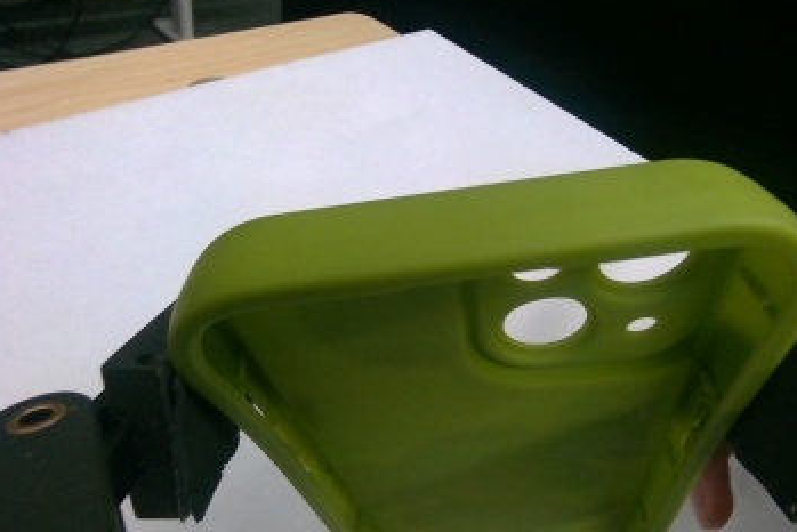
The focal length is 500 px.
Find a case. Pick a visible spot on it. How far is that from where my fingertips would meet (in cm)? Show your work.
Where the fingertips would meet: pixel (466, 291), depth ≈ 11.4 cm
Case: pixel (512, 361), depth ≈ 8.0 cm
Forward = object depth − fingertip depth = 8.0 − 11.4 = -3.4 cm
Right of the fingertips ≈ 0.5 cm
Down from the fingertips ≈ 0.9 cm
Distance = √(forward² + right² + down²) = √((-3.4)² + 0.5² + 0.9²) = 3.6 cm
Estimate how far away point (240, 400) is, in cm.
7.1
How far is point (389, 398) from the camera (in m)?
0.08
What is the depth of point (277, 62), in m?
0.45
